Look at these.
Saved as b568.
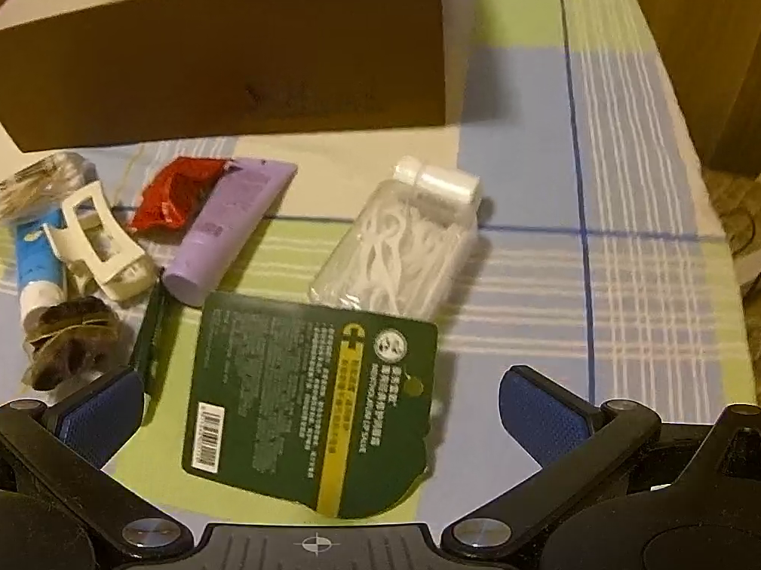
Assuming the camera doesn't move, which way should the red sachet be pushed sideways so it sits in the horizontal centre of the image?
right
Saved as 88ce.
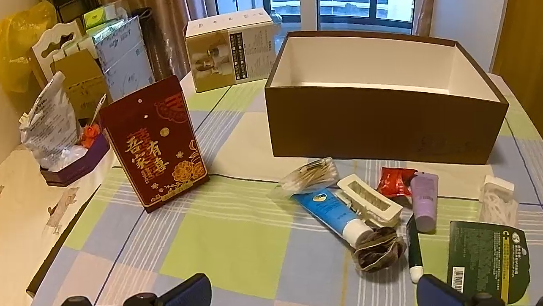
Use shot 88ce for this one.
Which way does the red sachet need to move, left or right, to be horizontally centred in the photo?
left
